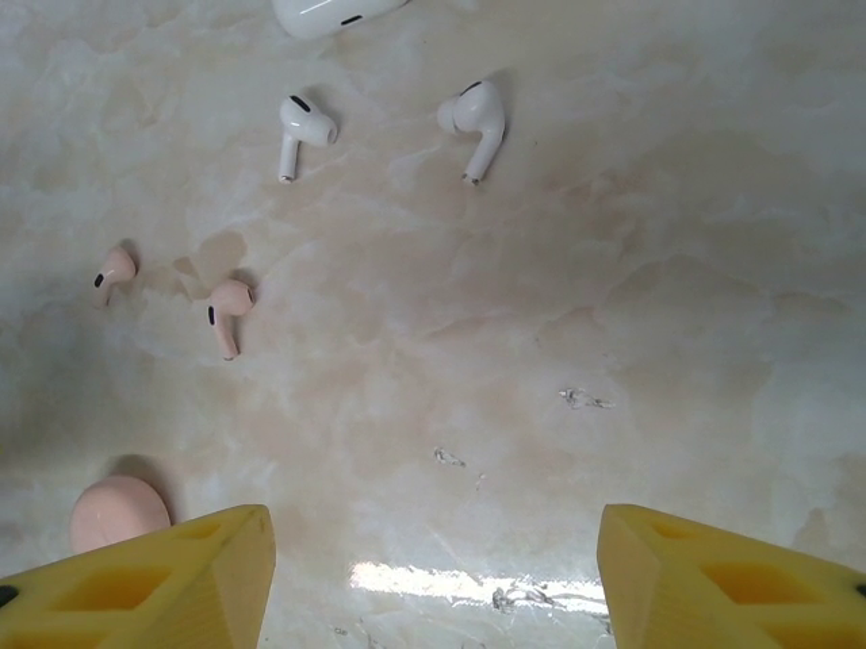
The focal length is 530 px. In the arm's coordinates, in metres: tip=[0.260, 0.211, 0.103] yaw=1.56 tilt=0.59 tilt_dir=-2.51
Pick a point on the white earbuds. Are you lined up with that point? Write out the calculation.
White earbuds: pixel (305, 129)
Spot straight below the gripper: (537, 436)
Gap right in the picture ≈ -0.084 m
Gap up in the picture ≈ 0.112 m
Picture right, in the arm's axes = (cos(yaw), sin(yaw)) = (cos(1.56), sin(1.56)) = (0.011, 1.000)
Picture up, in the arm's axes = (-sin(yaw), cos(yaw)) = (-1.000, 0.011)
Move = gap right * picture right + gap up * picture up = -0.084 * (0.011, 1.000) + 0.112 * (-1.000, 0.011) = (-0.113, -0.083) m
New position = tip + move = (0.260, 0.211) + (-0.113, -0.083) = (0.147, 0.128) m
Length of the move = sqrt((-0.113)^2 + (-0.083)^2) = 0.140 m
Lined up (within 0.02 m)? 0.140 >= 0.02, so no
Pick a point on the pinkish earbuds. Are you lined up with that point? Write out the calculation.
Pinkish earbuds: pixel (115, 268)
Spot straight below the gripper: (537, 436)
Gap right in the picture ≈ -0.184 m
Gap up in the picture ≈ 0.065 m
Picture right, in the arm's axes = (cos(yaw), sin(yaw)) = (cos(1.56), sin(1.56)) = (0.011, 1.000)
Picture up, in the arm's axes = (-sin(yaw), cos(yaw)) = (-1.000, 0.011)
Move = gap right * picture right + gap up * picture up = -0.184 * (0.011, 1.000) + 0.065 * (-1.000, 0.011) = (-0.067, -0.183) m
New position = tip + move = (0.260, 0.211) + (-0.067, -0.183) = (0.193, 0.028) m
Length of the move = sqrt((-0.067)^2 + (-0.183)^2) = 0.195 m
Lined up (within 0.02 m)? 0.195 >= 0.02, so no
